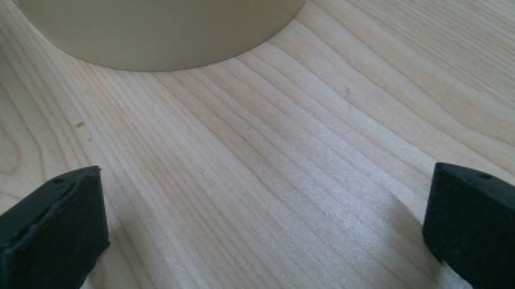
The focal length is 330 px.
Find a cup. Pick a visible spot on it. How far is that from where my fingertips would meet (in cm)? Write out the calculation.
Where the fingertips would meet: at (261, 170), depth ~ 11.2 cm
Cup: at (137, 20), depth ~ 10.0 cm
Ahead = object depth - fingertip depth = 10.0 - 11.2 = -1.2 cm
Right of the fingertips ~ -3.9 cm
Down from the fingertips ~ -4.7 cm
Distance = sqrt(ahead**2 + right**2 + down**2) = sqrt((-1.2)**2 + (-3.9)**2 + (-4.7)**2) = 6.2 cm
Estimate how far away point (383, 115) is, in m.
0.11
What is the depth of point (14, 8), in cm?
14.0
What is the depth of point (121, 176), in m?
0.10
